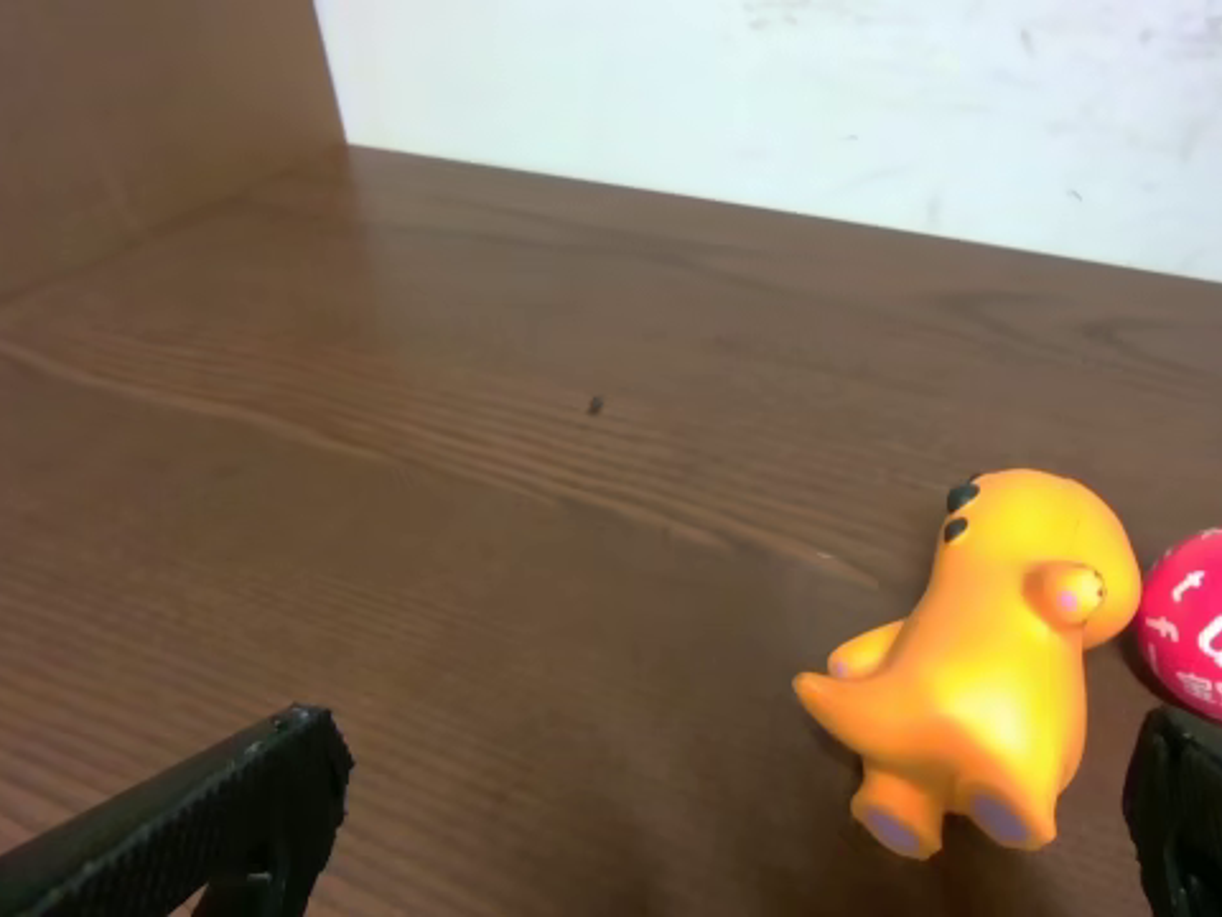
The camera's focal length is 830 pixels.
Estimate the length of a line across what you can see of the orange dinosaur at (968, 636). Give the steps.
Physical span ≈ 13.0 cm
Edges: (891, 849), (1028, 471)
Span in pixels = √((1028 - 891)² + (849 - 471)²) = 402 px
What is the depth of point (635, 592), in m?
0.32
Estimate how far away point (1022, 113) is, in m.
0.53
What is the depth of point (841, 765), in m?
0.26
